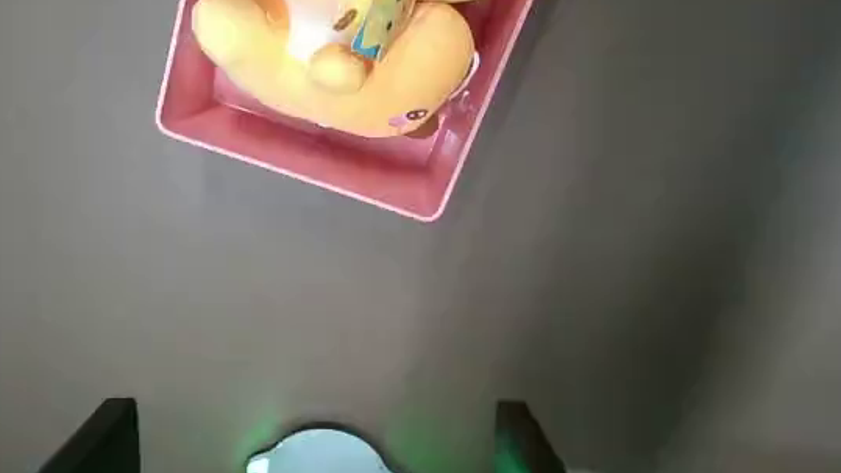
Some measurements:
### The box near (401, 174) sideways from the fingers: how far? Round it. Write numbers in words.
four centimetres to the right

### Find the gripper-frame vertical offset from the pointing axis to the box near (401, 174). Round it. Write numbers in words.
four centimetres up

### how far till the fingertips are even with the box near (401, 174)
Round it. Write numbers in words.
thirty-nine centimetres

